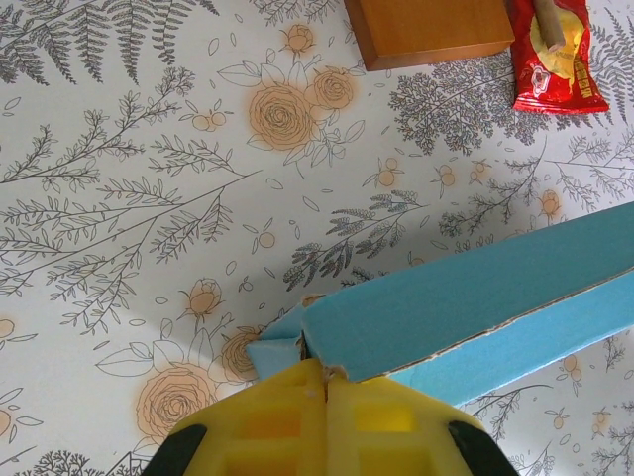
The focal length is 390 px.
the red crinkled snack packet at (550, 55) to the spot at (58, 111) depth separation:
0.092 m
range the red crinkled snack packet at (550, 55) to the spot at (256, 162):
0.242 m
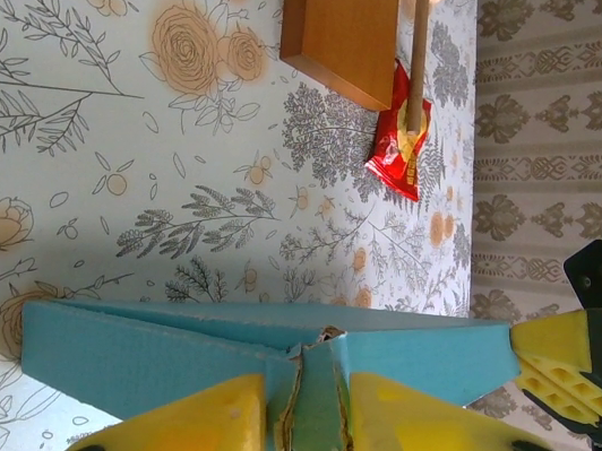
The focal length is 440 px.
range the spot at (239, 63) to the red snack packet at (397, 144):
0.176 m
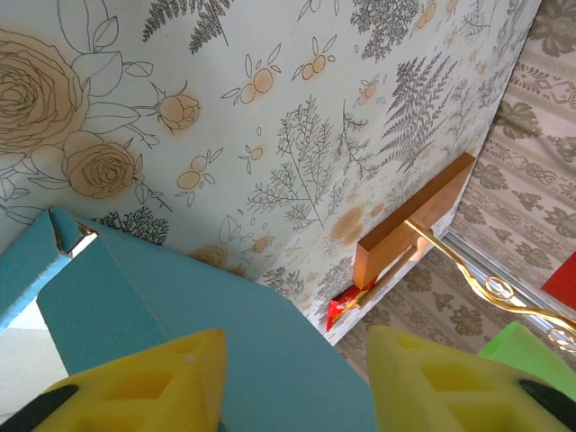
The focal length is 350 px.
range the paper box at (181, 315) to the spot at (509, 58):
0.418 m
